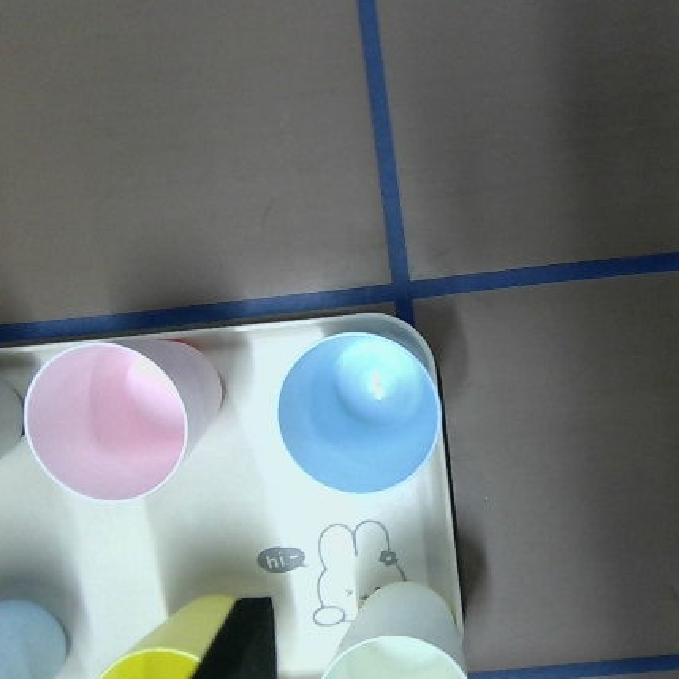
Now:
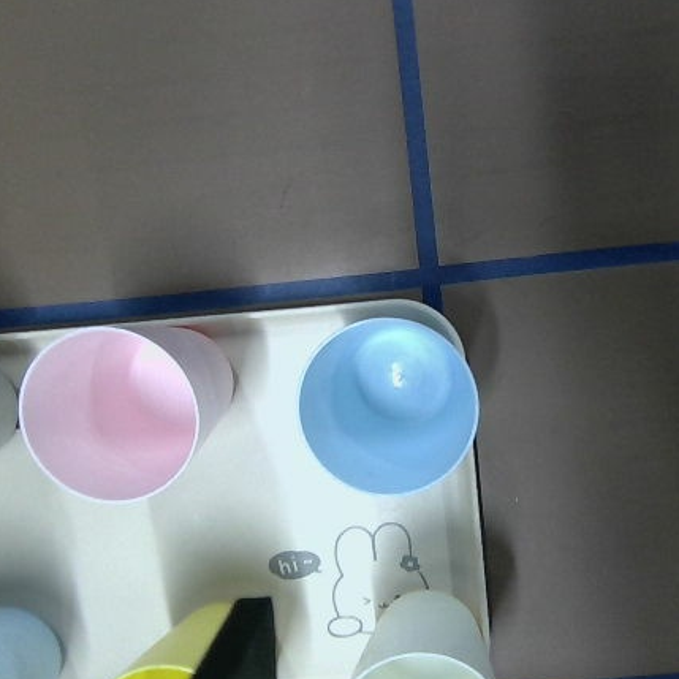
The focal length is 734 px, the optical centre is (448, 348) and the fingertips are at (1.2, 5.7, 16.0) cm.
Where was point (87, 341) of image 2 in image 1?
[86, 354]
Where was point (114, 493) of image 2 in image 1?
[112, 493]
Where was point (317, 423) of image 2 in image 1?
[296, 428]
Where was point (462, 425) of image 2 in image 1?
[429, 430]
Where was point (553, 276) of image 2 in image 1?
[516, 290]
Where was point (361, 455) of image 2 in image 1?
[338, 457]
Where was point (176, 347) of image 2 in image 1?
[166, 360]
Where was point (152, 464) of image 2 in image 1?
[146, 467]
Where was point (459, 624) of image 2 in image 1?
[434, 613]
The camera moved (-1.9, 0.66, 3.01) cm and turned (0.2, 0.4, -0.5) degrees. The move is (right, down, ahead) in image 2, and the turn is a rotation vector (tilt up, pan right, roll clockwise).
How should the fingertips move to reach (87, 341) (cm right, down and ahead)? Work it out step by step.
In image 1: (86, 354)
Lens distortion: small, but there's too little parallax to triangulate reliably
Depth by eye ≈ 32.5 cm
Right of the camera = (x − centre x) × depth / focal length = (87 − 448) × 32.5 / 734 = -16.0 cm
Down from the camera = (y − centre y) × depth / focal length = (341 − 348) × 32.5 / 734 = -0.3 cm
From the fingertips = (right, down, depth) − fingertips = (-16.0, -0.3, 32.5) − (1.2, 5.7, 16.0) = (-17.2, -6.0, 16.5) cm
Would the fingertips close on that exact spot? no
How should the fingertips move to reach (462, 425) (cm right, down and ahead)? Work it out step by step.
In image 1: (429, 430)
Lens distortion: small
Corrected for the turn = (429, 430) rotated by (-0.2, -0.4, 0.5) degrees = (423, 432)
Parallax in x = 423 − 462 = -39 px
Pixels from centre = 423 − 448 = -25 px
Depth = (focal length × move right − pixels from centre × move ahead) / parallax = (734 × (-1.9) − (-25) × 3.01) / (-39) = (-1394.6 − (-75.25)) / (-39) = -1319.35 / (-39) = 33.8 cm
Right of the camera = (x − centre x) × depth / focal length = (462 − 448) × 33.8 / 734 = 0.6 cm
Down from the camera = (y − centre y) × depth / focal length = (425 − 348) × 33.8 / 734 = 3.5 cm
From the fingertips = (right, down, depth) − fingertips = (0.6, 3.5, 33.8) − (1.2, 5.7, 16.0) = (-0.6, -2.2, 17.8) cm
Would the fingertips close on that exact spot? no
